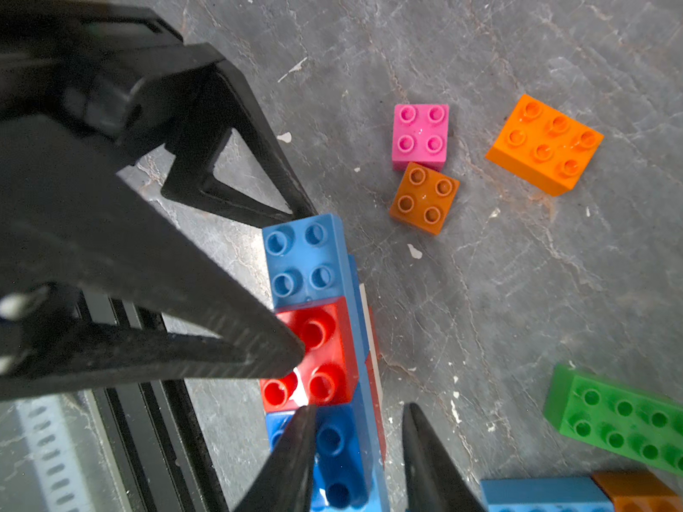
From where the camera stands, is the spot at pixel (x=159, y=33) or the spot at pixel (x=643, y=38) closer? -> The spot at pixel (x=159, y=33), I think.
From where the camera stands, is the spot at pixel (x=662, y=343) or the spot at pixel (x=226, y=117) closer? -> The spot at pixel (x=226, y=117), I think.
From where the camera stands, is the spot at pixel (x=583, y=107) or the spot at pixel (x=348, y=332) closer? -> The spot at pixel (x=348, y=332), I think.
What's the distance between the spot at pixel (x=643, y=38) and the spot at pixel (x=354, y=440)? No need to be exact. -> My estimate is 26 cm.
